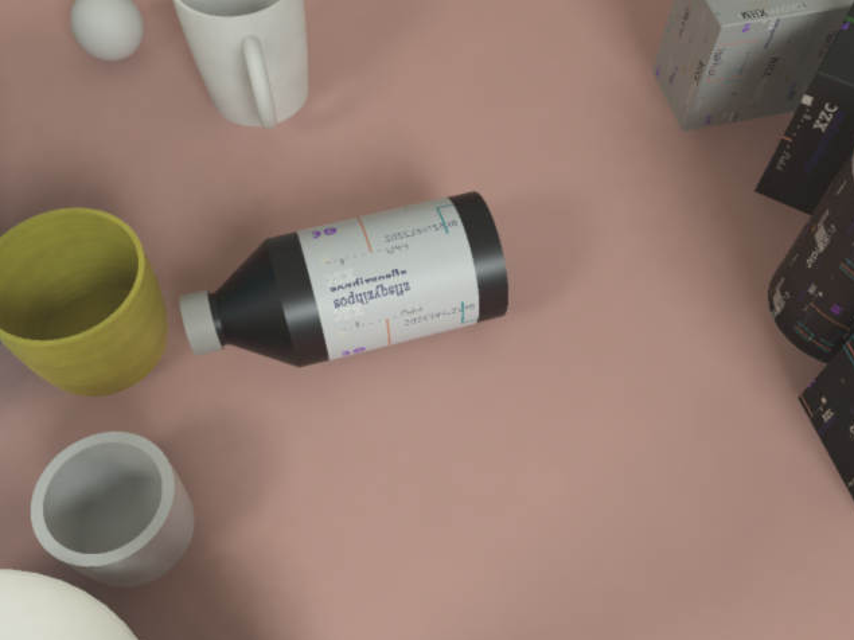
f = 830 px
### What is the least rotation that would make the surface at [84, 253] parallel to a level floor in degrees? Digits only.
86

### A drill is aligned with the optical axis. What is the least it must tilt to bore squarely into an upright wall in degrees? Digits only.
58

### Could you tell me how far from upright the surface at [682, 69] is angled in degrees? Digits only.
0

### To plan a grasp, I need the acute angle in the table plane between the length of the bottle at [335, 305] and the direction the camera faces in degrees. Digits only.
73

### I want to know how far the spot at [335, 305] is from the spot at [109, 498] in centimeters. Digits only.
14

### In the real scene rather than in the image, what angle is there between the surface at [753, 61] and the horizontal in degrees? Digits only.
90

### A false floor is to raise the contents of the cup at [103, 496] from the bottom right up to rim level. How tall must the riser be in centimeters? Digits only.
4

